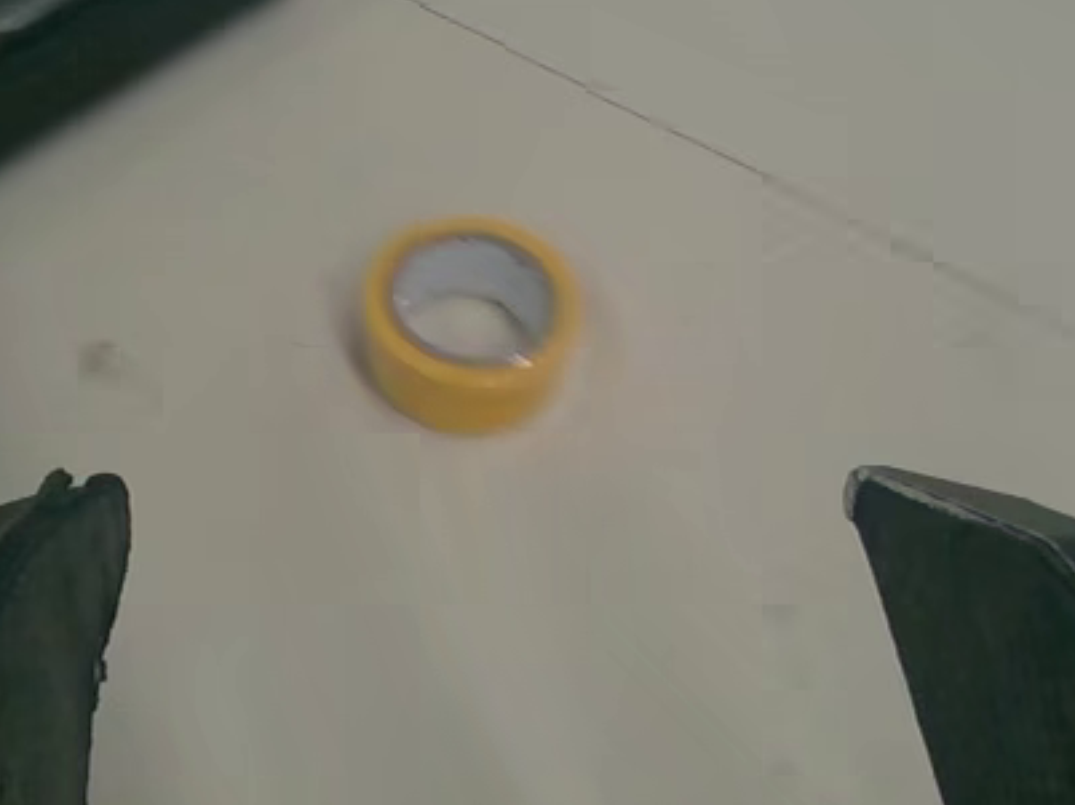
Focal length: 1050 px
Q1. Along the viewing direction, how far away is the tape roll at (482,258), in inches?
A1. Approx. 9.0 in

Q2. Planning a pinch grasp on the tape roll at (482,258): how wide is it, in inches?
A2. Approx. 1.8 in

